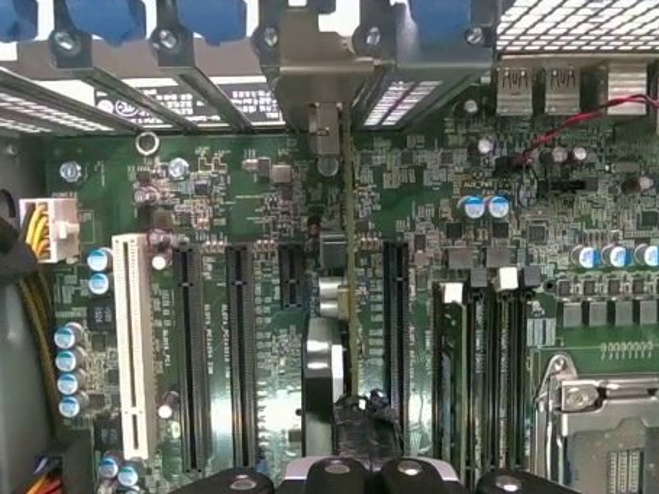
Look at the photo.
Question: Find the distance between the surface at x=235, y=407 and the camera. Use cm. Digits only.
Answer: 23

Question: Tell me how far it is between the surface at x=191, y=375 and the surface at x=361, y=63. Use cm. Digits only.
Answer: 16

Question: Work out how far the surface at x=18, y=193 is from the camera's viewpoint. Use cm. Digits only.
Answer: 21

Question: Work out whether the surface at x=361, y=63 or the surface at x=553, y=381 is the more distant one.
Answer: surface at x=553, y=381

Question: Work out how far the surface at x=191, y=375 is from the camera's viewpoint. Use cm. Digits only.
Answer: 23

Question: What's the distance to the surface at x=416, y=410 from the camera position, in cm? Digits only.
Answer: 23

Question: 7 cm — is the surface at x=139, y=18 closer than that to the camera? (Y/N)
Answer: N

